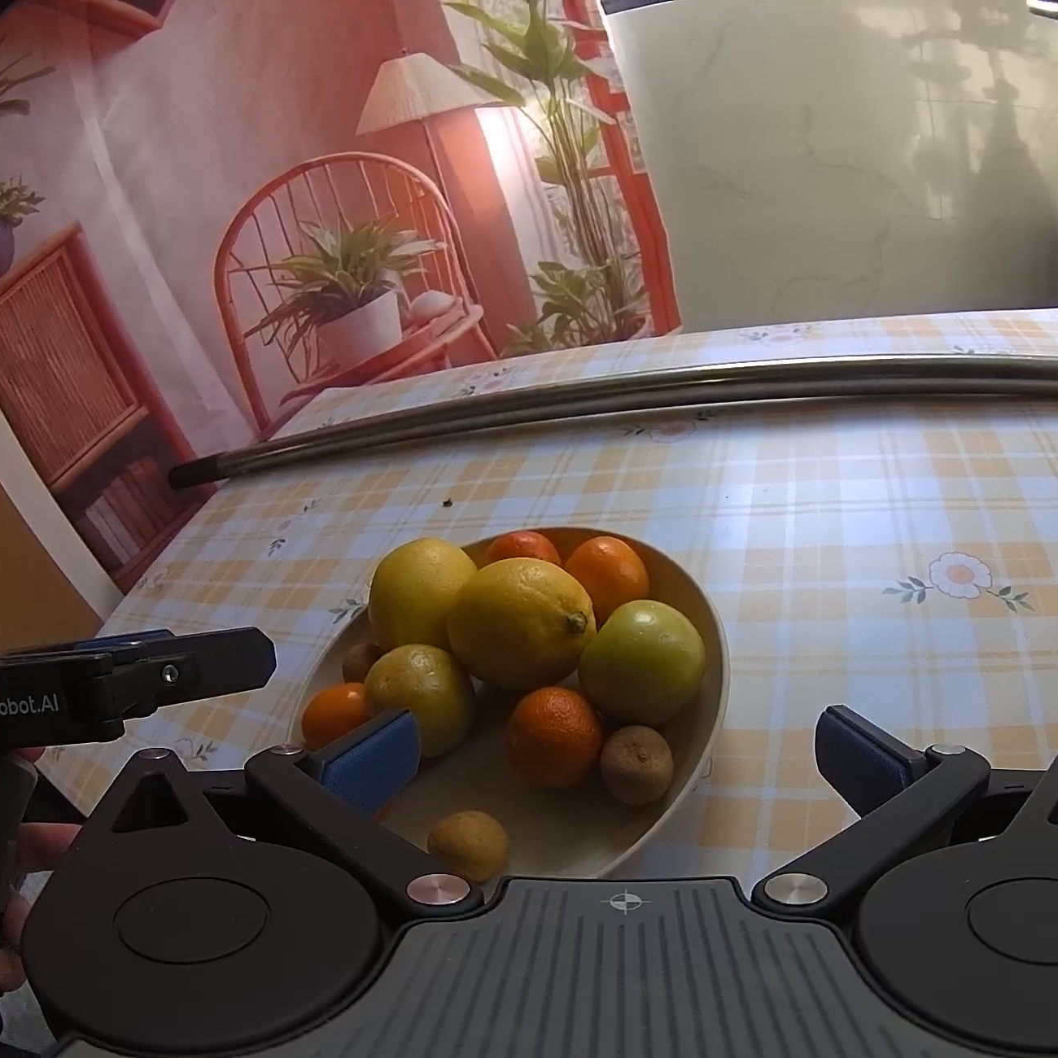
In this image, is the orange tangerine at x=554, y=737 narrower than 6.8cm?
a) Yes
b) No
a) Yes

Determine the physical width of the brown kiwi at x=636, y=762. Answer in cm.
2.5cm

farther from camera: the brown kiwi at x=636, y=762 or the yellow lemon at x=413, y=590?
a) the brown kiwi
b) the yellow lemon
b) the yellow lemon

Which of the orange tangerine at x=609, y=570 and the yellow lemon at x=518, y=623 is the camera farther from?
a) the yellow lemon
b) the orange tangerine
b) the orange tangerine

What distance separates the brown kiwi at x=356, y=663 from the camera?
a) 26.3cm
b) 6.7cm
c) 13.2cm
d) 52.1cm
a) 26.3cm

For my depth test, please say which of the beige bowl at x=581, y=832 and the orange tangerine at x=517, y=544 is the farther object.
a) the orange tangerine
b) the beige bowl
a) the orange tangerine

